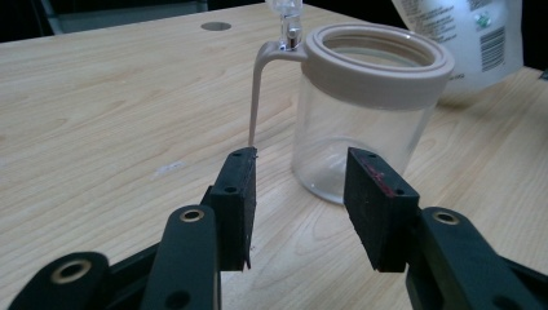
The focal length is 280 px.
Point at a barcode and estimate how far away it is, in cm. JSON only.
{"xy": [491, 41], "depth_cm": 24.6}
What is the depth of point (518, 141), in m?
0.25
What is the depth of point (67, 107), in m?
0.26
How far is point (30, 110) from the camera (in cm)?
25.0
